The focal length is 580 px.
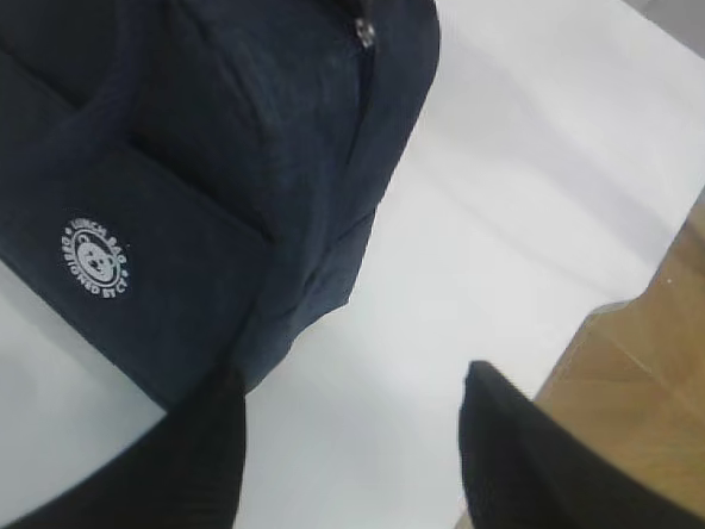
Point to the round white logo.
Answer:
(94,256)

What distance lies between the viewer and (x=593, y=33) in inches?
24.42

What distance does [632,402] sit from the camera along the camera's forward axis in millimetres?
1307

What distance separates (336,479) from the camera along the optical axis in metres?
0.302

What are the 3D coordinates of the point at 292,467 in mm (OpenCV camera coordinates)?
(-30, 102, 297)

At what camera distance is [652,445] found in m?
1.275

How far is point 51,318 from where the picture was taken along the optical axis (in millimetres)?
296

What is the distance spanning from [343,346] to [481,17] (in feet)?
1.276

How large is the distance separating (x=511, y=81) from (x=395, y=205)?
0.675ft

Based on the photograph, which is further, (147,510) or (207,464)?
(207,464)

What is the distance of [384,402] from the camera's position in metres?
0.331

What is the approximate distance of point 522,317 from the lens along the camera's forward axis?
394 mm

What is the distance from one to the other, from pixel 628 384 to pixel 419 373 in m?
1.148

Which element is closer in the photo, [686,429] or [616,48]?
[616,48]

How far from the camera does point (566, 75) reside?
56.2 centimetres

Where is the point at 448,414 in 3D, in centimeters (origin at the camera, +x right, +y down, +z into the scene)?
(5.5, 8.6, 34.1)
